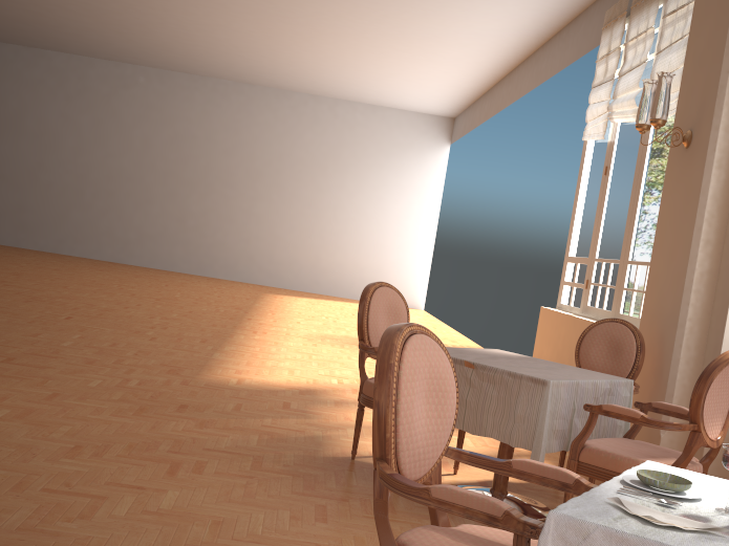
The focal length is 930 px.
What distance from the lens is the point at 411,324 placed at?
2299 millimetres

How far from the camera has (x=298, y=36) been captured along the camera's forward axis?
1364 centimetres

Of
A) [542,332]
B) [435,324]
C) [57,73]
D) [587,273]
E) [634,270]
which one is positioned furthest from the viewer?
[57,73]

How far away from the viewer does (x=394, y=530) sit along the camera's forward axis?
3.70 metres

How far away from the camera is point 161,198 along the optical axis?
18823 millimetres

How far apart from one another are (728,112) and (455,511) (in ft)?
11.5

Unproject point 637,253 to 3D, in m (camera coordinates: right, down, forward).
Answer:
(2.06, -0.15, 7.04)

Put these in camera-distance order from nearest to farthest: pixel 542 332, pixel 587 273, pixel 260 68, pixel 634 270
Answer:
1. pixel 634 270
2. pixel 587 273
3. pixel 542 332
4. pixel 260 68

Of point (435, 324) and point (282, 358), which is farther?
point (435, 324)

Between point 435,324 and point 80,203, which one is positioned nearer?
point 435,324

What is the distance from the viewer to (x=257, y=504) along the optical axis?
3.76 m

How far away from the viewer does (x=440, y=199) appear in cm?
1916

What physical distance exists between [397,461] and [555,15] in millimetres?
9102

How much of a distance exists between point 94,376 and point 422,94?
12.0 meters

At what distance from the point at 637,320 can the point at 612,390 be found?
2.70 metres

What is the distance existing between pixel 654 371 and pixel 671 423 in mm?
1444

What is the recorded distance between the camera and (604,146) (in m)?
8.28

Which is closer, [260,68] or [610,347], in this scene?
[610,347]

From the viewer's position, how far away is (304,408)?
606 centimetres

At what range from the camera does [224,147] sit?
18.9m

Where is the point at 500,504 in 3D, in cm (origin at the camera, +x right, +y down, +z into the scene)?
(28, 48, 191)

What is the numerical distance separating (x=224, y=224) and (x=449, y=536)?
669 inches

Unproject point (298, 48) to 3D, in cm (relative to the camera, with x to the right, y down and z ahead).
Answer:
(-103, -351, 1455)
